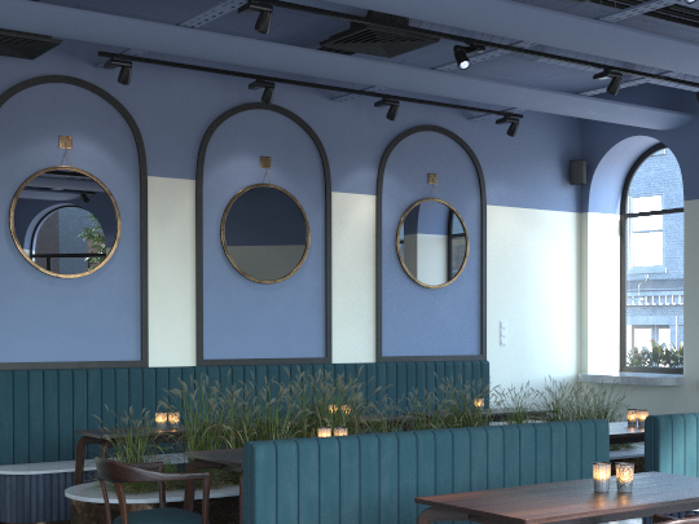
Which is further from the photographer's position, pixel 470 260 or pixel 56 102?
pixel 470 260

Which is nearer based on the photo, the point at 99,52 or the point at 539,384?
the point at 99,52

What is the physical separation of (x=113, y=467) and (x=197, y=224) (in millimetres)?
3998

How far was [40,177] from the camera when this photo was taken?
895 cm

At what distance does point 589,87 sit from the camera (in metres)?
11.6

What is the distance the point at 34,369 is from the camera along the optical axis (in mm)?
8816

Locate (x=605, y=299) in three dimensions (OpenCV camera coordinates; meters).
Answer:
(2.70, 0.39, 11.99)

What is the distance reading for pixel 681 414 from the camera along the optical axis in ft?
21.6

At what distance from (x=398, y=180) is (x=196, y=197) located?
80.9 inches

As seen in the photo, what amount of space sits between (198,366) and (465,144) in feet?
11.5

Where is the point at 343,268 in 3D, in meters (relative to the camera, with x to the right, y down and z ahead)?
(-0.05, 0.06, 10.37)

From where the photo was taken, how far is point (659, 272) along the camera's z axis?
38.3 feet

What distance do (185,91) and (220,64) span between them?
0.41 metres

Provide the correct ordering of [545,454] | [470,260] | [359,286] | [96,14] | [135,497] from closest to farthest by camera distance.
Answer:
[545,454] < [135,497] < [96,14] < [359,286] < [470,260]

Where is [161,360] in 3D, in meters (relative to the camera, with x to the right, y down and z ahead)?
(-1.52, 0.80, 9.39)

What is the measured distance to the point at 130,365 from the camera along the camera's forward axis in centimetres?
922

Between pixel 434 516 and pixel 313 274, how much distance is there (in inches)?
224

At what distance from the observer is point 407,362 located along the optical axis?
10625 mm

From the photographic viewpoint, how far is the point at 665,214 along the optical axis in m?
11.6

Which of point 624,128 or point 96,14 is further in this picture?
point 624,128

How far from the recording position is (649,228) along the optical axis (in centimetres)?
1183

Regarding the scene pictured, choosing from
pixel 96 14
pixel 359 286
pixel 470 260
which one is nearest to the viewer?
pixel 96 14

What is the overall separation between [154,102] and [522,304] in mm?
4216
